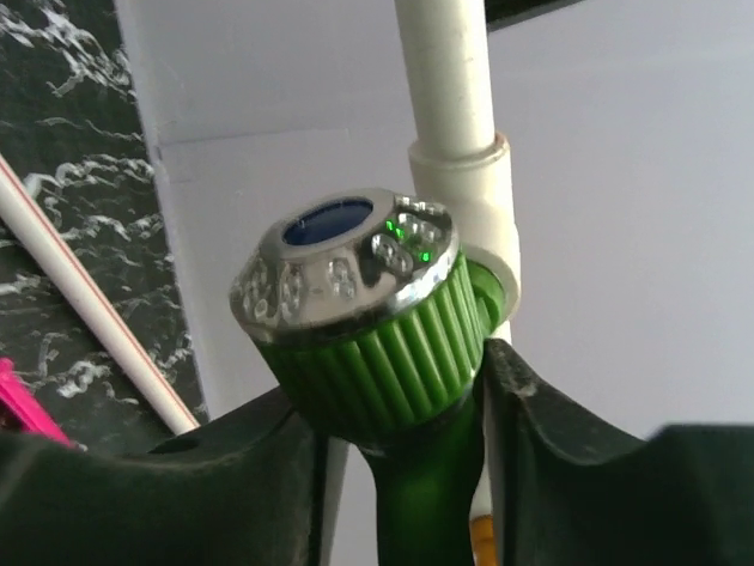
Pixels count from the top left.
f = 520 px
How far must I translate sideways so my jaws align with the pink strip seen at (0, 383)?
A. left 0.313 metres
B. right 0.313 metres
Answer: A
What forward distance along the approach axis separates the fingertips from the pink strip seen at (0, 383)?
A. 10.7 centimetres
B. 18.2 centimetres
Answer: A
